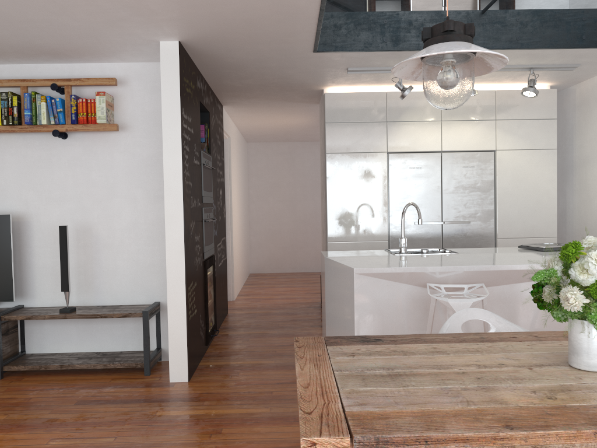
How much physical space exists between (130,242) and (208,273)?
2.61 ft

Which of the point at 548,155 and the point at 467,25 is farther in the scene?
the point at 548,155

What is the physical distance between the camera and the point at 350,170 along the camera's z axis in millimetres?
5324

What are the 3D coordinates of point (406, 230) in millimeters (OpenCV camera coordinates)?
(1117, 70, 5369)

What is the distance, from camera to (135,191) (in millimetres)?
4329

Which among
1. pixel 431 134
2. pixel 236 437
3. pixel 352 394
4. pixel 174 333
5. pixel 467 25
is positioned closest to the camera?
pixel 352 394

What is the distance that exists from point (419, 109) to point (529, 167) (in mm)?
1292

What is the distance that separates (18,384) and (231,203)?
3.72 metres

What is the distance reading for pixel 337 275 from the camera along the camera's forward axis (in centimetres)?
369

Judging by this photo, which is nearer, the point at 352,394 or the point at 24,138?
the point at 352,394

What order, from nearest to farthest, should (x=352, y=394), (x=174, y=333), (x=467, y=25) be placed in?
(x=352, y=394), (x=467, y=25), (x=174, y=333)

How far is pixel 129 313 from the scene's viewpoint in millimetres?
4018

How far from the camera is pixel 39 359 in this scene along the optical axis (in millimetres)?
4179

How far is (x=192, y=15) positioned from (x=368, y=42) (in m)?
1.47

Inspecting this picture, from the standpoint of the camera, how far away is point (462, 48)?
5.09 feet

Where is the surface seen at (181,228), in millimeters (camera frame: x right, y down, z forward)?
(-865, 32, 3807)

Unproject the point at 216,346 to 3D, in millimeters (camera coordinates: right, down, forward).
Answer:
(-760, 1139, 4796)

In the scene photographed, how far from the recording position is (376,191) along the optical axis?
5.34 meters

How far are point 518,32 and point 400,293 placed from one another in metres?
2.32

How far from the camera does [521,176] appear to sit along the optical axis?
536cm

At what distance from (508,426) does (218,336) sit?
4134 millimetres

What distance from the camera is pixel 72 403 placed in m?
3.47
